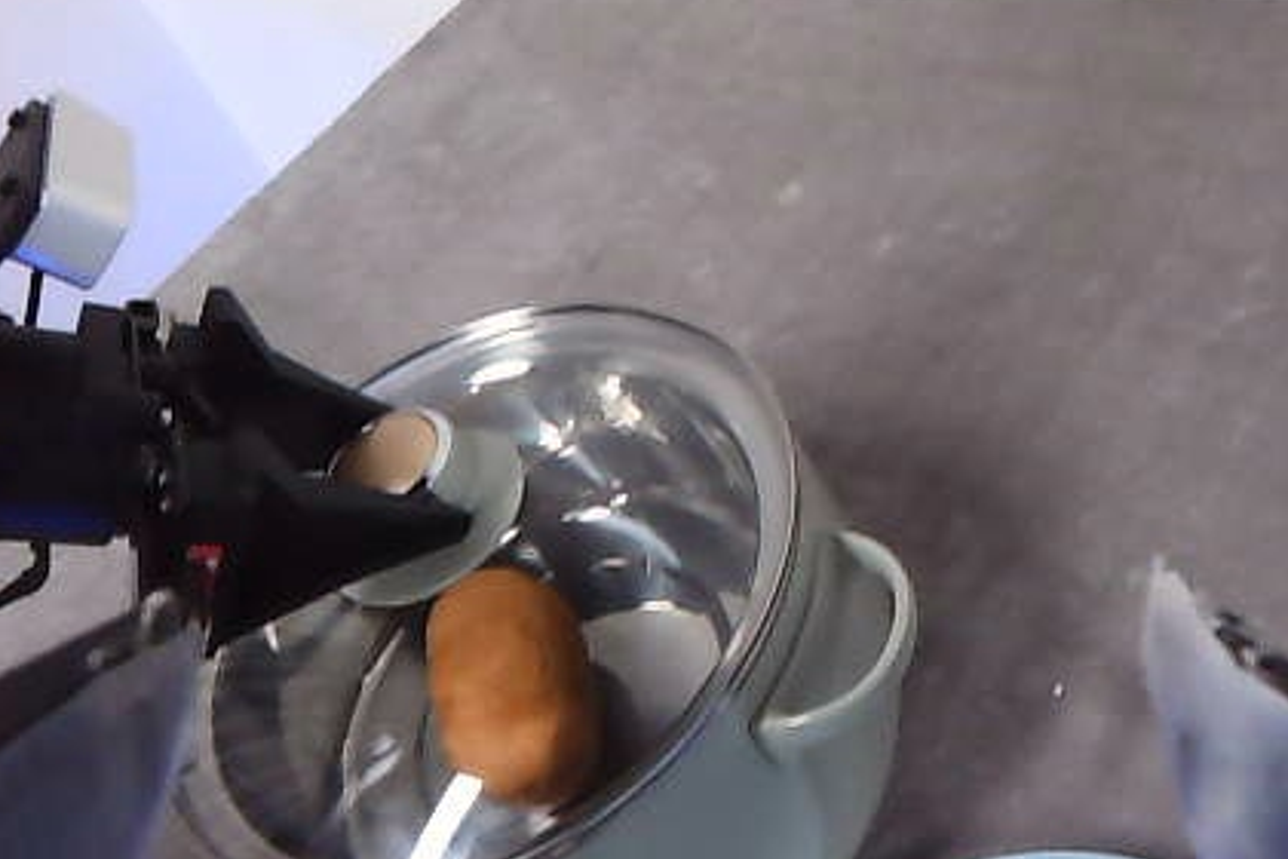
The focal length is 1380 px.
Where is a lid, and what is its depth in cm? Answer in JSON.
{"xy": [651, 440], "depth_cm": 52.4}
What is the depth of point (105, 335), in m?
0.394
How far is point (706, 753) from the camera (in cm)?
39.6
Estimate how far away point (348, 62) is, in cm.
141.3
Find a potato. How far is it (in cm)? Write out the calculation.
Position in the image: (516, 707)
Edge pixels: (503, 570), (524, 805)
Size in pixels = sqrt((524 - 503)^2 + (805 - 570)^2) = 236 px
Actual size ≈ 8.3 cm
Depth = focal length * actual size / size in pixels = 1380 * 8.3 / 236 = 48.5 cm
